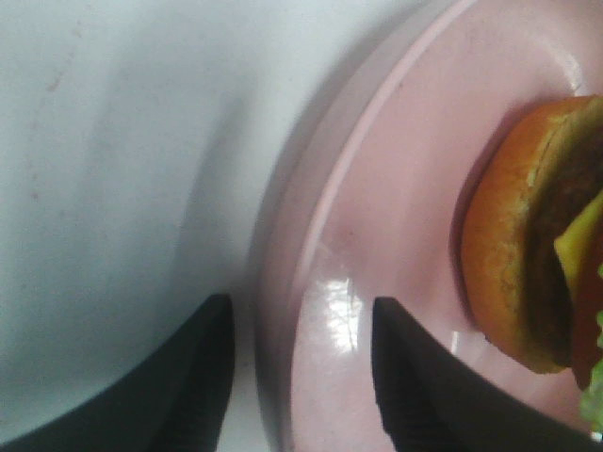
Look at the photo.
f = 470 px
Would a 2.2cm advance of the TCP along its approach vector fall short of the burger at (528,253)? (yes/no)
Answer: Yes
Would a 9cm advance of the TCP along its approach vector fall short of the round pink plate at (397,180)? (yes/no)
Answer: No
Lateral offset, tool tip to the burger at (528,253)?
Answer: 72mm right
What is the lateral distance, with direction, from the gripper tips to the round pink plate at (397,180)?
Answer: 31mm right
